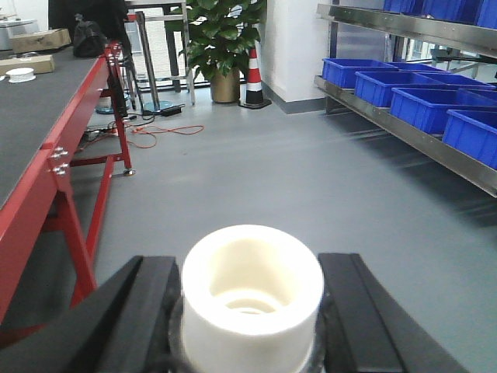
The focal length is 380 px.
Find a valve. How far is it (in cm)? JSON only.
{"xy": [252, 291], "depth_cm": 11.0}
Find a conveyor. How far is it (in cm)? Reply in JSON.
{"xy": [31, 116], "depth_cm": 120.5}
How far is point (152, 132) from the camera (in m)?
3.06
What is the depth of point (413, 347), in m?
0.08
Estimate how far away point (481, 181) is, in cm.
165.1
